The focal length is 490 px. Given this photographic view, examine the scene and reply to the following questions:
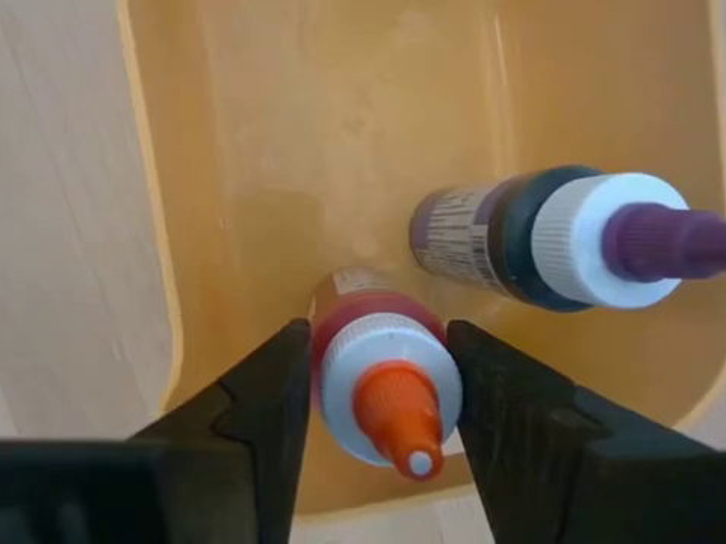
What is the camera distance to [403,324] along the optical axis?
0.093 metres

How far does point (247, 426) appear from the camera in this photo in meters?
0.062

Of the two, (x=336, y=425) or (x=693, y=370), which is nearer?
(x=336, y=425)

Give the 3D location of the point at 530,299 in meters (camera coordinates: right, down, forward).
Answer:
(0.039, 0.006, 0.117)

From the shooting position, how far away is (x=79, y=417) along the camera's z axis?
0.174 metres

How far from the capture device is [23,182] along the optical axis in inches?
6.50

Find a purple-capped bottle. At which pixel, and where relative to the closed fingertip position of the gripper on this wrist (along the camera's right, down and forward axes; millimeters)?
(555, 234), offset (37, -26, -7)

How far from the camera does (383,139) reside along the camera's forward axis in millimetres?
185

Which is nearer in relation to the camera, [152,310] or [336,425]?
[336,425]

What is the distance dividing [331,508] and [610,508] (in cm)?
7.1

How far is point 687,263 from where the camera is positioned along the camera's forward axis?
0.278 feet

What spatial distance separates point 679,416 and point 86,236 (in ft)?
0.621

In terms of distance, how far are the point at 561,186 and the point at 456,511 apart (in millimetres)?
150

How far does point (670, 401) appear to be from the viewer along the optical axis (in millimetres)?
128

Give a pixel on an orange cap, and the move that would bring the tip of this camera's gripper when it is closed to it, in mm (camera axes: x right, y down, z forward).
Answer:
[383,377], offset (1, 0, -26)

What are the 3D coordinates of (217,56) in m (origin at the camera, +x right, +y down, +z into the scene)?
(-0.053, -0.078, 0.172)

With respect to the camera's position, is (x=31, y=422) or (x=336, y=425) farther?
(x=31, y=422)

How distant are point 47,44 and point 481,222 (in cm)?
16.1

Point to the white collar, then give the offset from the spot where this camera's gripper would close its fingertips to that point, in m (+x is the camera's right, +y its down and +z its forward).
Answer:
(344, 355), offset (-0.006, -0.003, -0.021)

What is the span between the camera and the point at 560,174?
4.54 inches
